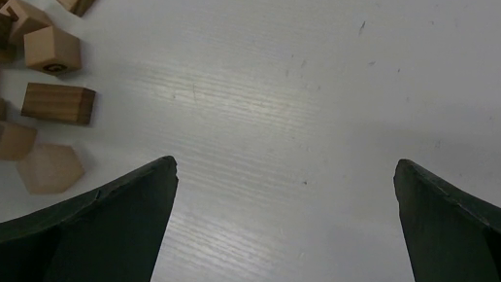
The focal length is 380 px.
Answer left or right: which side of the hand is the lettered block @ 51,51 on in the photo? left
If the lettered block @ 51,51 were slid to the coarse-grained block @ 55,102, which way would it move in the image, down or up? down
which way should the gripper go, right or left, to give the coarse-grained block @ 55,102 more room? right
